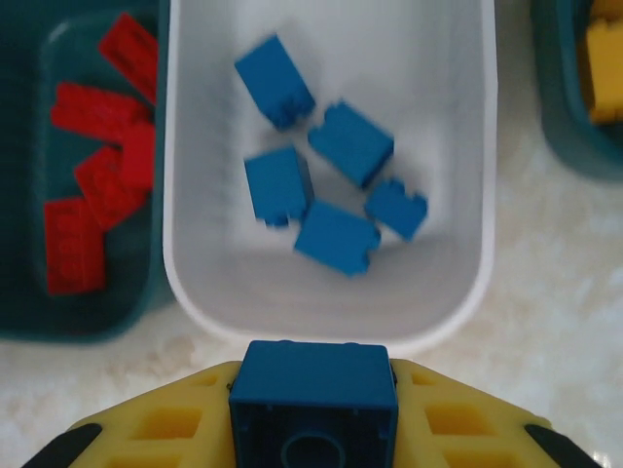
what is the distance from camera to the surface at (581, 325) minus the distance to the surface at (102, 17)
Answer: approx. -7.1 cm
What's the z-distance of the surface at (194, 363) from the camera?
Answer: approx. 26.8 cm
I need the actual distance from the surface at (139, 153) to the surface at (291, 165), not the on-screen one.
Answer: approx. 10.2 cm
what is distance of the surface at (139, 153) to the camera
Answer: approx. 24.4 cm
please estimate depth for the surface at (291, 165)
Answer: approx. 22.2 cm
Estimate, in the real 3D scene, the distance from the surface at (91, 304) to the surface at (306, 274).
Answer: approx. 16.2 cm
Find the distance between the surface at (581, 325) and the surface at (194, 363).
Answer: approx. 24.6 cm
